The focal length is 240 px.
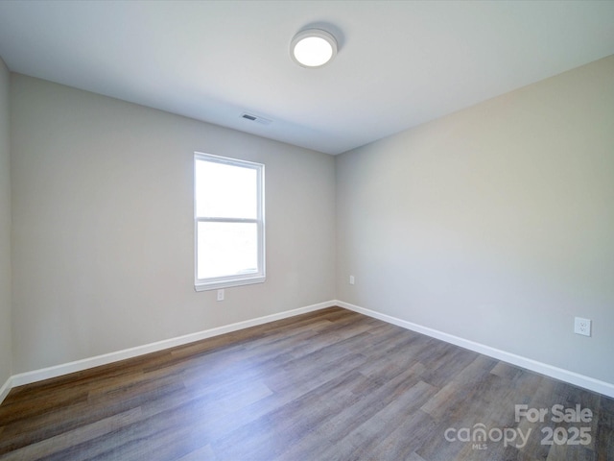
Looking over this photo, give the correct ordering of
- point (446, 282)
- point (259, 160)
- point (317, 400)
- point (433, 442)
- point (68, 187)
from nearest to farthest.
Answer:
point (433, 442), point (317, 400), point (68, 187), point (446, 282), point (259, 160)

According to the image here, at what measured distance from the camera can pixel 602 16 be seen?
1445 mm

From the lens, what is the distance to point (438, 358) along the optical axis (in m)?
2.29

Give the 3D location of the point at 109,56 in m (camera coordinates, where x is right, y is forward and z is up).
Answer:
(-1.41, 1.74, 1.24)

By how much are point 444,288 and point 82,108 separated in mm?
3905

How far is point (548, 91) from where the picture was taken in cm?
202

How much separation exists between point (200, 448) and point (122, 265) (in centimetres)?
171

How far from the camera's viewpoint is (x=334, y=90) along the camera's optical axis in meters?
2.18

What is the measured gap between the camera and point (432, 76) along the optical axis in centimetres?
198

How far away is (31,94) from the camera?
1.94 metres

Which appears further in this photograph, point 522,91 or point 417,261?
point 417,261

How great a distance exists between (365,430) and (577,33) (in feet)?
9.28

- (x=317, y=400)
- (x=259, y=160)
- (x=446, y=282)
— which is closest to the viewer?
(x=317, y=400)

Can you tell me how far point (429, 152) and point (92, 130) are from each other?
11.0 feet

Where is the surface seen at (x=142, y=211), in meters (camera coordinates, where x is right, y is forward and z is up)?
(-1.61, 2.38, 0.18)

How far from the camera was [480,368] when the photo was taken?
83.9 inches

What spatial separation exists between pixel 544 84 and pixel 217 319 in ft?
12.6

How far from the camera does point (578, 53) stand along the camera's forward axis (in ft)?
5.72

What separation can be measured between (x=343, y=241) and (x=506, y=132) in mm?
2320

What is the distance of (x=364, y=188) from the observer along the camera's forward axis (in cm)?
355

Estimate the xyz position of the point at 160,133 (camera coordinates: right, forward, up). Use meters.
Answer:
(-1.49, 2.49, 0.98)

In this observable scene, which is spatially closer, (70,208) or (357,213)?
(70,208)

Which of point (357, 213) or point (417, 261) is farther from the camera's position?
point (357, 213)
